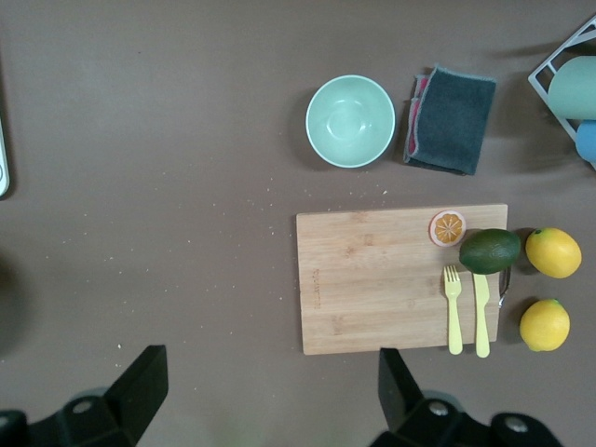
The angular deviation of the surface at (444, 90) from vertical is 85°.
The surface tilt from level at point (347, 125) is 5°.
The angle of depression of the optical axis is 78°.
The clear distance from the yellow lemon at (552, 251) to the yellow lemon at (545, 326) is 4.2 cm.
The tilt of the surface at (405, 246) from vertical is 90°.
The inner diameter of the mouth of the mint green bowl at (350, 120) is 11.0 cm.
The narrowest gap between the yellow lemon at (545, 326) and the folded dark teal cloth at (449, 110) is 24.2 cm.
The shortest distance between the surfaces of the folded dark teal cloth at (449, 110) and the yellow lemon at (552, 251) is 13.7 cm.
